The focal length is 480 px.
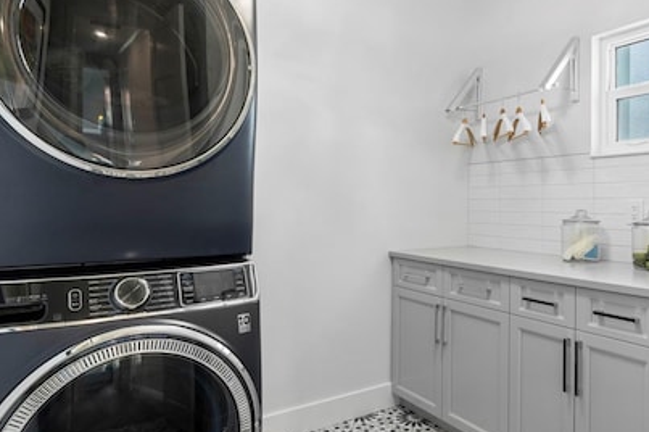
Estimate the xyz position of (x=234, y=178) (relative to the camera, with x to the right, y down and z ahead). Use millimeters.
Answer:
(-223, -98, 1276)

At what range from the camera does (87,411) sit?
3.69 feet

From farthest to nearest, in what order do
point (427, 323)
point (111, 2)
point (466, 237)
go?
point (466, 237)
point (427, 323)
point (111, 2)

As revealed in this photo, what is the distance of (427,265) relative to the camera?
2.50 metres

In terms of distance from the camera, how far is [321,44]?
2547 mm

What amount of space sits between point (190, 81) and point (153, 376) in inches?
27.7

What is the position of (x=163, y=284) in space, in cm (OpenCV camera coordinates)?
(-36, 16, 117)

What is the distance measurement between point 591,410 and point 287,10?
7.34ft

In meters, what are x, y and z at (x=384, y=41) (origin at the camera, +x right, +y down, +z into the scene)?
(0.36, -1.02, 2.75)

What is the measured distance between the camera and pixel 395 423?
8.43ft

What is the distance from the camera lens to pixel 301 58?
249 centimetres

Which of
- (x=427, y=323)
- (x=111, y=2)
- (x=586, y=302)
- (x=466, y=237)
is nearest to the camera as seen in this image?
(x=111, y=2)

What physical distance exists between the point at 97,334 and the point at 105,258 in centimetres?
16

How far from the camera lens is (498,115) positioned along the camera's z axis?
9.33 ft

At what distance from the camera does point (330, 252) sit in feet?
8.51

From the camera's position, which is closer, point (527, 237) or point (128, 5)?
point (128, 5)

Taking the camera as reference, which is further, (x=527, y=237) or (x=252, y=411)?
(x=527, y=237)

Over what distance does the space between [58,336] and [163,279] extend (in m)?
0.22

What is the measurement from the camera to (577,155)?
2.38 m

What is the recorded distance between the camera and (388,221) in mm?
2768

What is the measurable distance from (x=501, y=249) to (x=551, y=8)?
1404 mm

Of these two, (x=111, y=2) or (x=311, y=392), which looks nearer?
(x=111, y=2)

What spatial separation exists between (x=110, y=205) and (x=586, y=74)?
2.31 m
